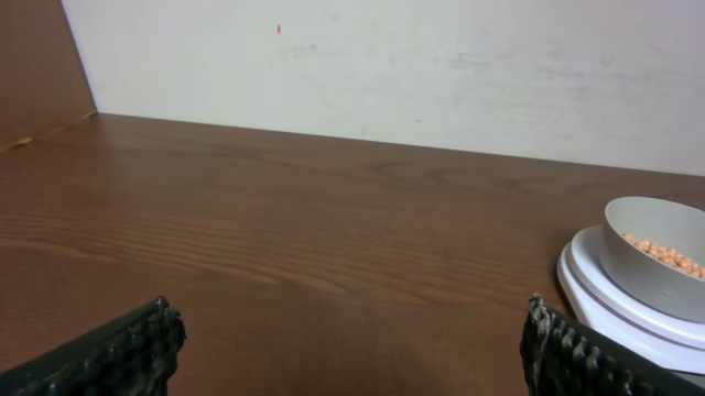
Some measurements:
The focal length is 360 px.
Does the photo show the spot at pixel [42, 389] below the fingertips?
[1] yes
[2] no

1

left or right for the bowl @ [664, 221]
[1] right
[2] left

1

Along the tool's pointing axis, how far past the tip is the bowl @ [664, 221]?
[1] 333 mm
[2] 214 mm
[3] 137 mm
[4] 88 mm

2

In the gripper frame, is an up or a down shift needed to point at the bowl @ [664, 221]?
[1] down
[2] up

1

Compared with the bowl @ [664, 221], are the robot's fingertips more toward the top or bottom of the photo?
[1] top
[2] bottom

2

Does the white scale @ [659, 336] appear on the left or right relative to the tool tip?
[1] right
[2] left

1

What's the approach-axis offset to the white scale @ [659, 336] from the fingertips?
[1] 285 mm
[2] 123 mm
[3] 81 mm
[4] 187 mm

2

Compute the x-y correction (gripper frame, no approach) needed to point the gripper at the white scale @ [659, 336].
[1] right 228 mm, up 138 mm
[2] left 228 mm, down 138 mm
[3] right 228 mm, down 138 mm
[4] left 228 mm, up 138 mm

3

